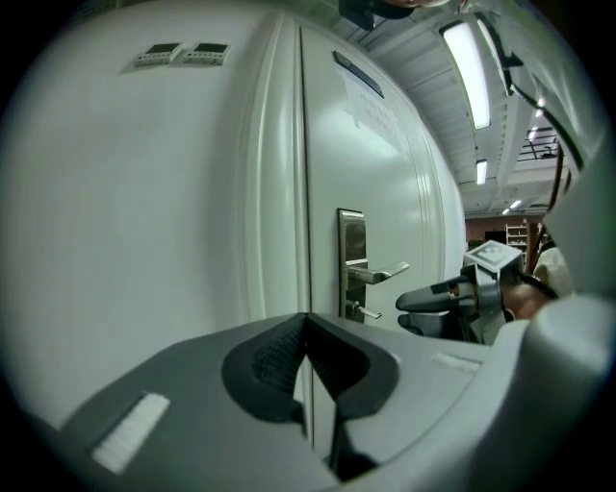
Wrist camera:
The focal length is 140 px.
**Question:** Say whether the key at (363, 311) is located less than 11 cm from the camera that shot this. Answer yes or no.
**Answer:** No.

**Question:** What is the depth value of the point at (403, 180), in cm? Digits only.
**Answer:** 42.7

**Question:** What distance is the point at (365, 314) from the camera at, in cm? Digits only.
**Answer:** 28.9

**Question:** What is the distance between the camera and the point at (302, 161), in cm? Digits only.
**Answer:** 22.4

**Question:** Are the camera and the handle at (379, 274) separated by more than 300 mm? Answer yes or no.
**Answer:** No.

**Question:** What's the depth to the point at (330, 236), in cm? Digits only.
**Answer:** 25.1

